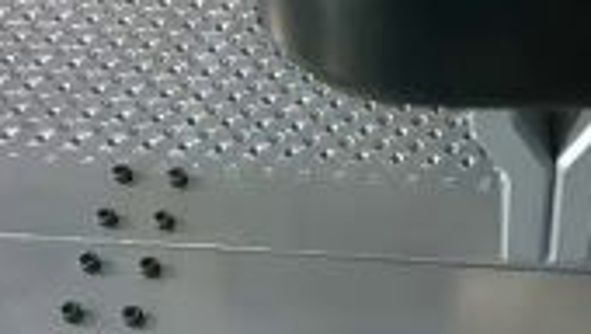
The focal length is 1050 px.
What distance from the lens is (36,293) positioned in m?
0.554

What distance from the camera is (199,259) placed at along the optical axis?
558 mm

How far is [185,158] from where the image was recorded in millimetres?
606

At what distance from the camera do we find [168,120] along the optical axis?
2.057 feet

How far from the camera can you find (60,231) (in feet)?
1.905

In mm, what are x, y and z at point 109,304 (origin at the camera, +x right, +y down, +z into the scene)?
(-91, 69, 545)

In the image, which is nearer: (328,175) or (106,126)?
(328,175)

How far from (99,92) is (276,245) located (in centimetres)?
16.2

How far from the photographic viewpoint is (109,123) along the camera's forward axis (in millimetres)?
630

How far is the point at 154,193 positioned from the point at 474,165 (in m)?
0.175

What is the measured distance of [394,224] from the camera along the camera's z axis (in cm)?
55.9

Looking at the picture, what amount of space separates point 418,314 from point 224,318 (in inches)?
3.78

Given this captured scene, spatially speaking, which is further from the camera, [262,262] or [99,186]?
[99,186]

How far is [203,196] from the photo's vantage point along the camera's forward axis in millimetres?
586

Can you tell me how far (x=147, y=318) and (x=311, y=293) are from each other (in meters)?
0.080

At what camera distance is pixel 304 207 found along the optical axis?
0.574 metres

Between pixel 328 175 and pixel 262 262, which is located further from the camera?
pixel 328 175

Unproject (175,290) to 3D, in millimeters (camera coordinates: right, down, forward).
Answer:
(-60, 62, 547)

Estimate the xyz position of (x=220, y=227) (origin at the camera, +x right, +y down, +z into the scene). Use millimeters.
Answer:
(-39, 32, 570)

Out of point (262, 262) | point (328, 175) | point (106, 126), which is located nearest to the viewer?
point (262, 262)

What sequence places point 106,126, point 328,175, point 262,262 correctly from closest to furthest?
point 262,262, point 328,175, point 106,126

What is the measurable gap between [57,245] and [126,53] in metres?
0.145

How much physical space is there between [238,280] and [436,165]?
128 mm
